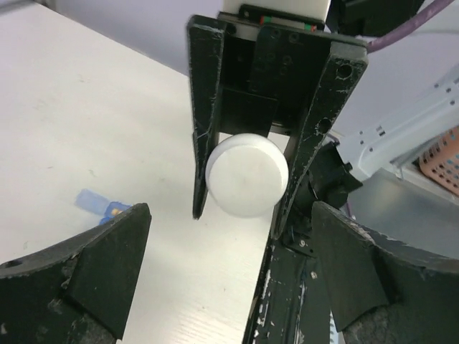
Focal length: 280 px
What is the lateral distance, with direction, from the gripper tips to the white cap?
right: 9 mm

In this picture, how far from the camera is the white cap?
144 mm

